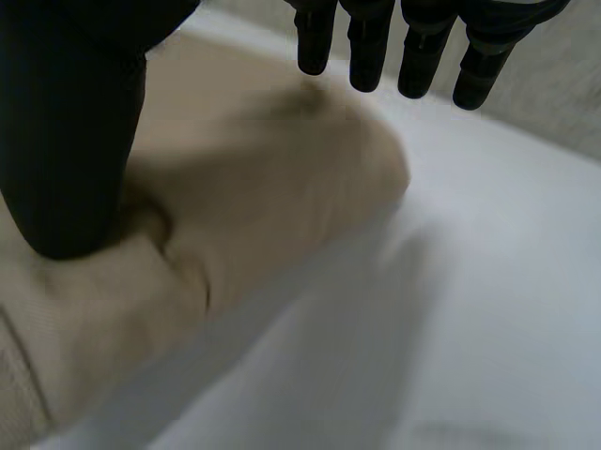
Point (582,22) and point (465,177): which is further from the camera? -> Point (582,22).
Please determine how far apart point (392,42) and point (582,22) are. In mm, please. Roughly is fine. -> 249 mm.
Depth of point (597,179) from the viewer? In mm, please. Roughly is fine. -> 421 mm.
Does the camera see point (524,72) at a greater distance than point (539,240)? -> Yes.
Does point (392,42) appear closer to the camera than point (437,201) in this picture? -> No.
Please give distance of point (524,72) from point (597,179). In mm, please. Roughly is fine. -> 178 mm.
